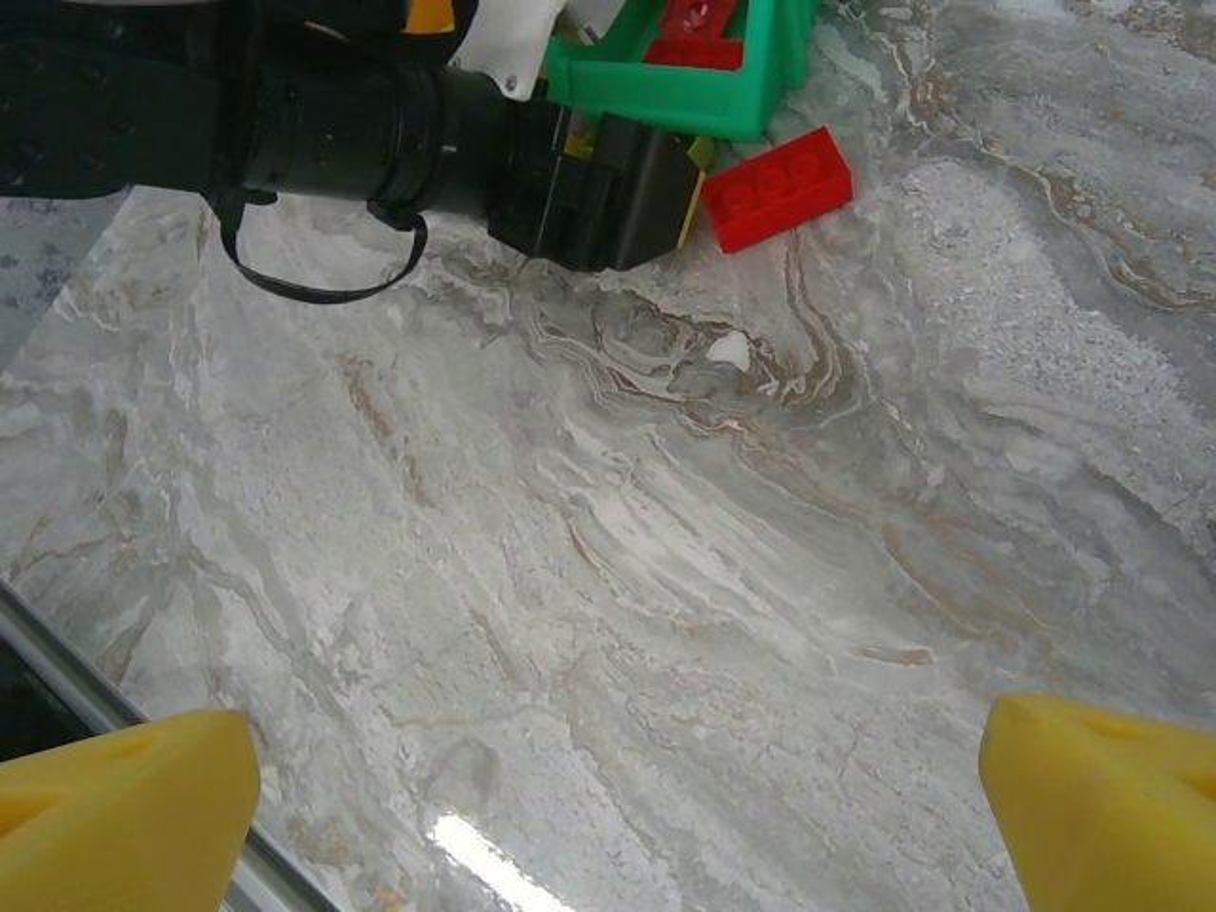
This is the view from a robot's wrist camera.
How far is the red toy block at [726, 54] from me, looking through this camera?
around 37.2 cm

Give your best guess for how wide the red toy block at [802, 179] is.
around 3.5 cm

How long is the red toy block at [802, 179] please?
around 6.5 cm

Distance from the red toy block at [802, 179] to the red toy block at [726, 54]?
around 8.9 cm

